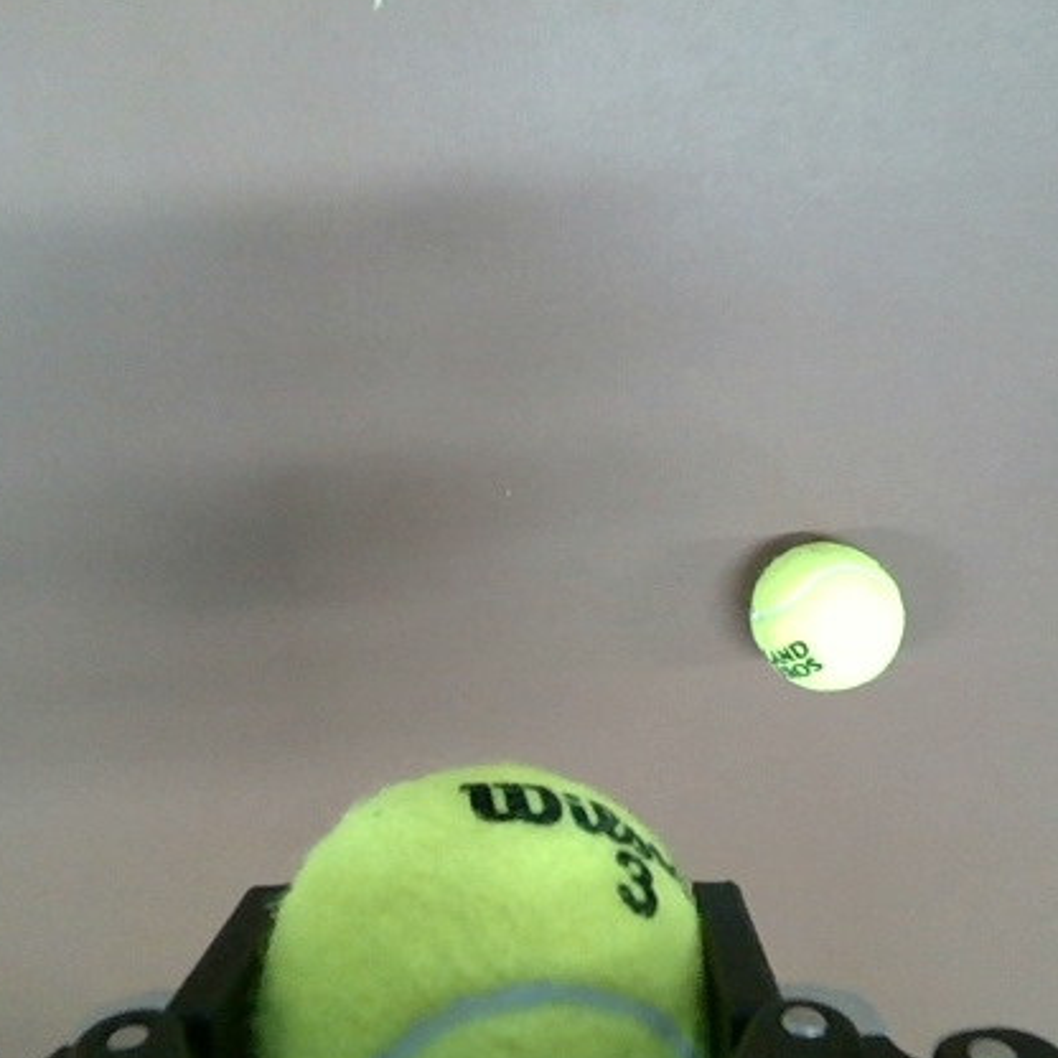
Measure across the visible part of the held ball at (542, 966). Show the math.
Actual span ≈ 5.7 cm
Opposite edges: (260, 966), (703, 966)
Span in pixels = 703 - 260 = 443 px
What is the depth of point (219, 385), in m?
0.440
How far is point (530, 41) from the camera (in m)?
0.386
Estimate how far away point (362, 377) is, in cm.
43.8
